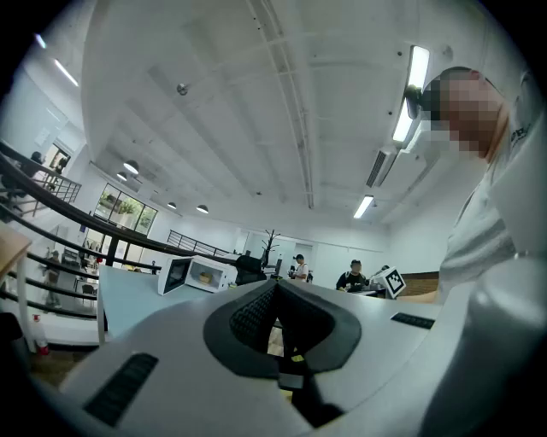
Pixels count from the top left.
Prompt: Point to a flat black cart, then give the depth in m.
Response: I don't see a flat black cart.

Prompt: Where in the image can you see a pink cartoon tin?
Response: I don't see any pink cartoon tin in this image.

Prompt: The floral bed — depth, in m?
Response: There isn't a floral bed in this view.

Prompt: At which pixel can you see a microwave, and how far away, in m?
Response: column 201, row 275, 1.08 metres

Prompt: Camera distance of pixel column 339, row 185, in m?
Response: Pixel column 339, row 185 sits about 3.48 metres away.

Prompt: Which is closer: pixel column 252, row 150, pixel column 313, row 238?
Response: I'd say pixel column 252, row 150.

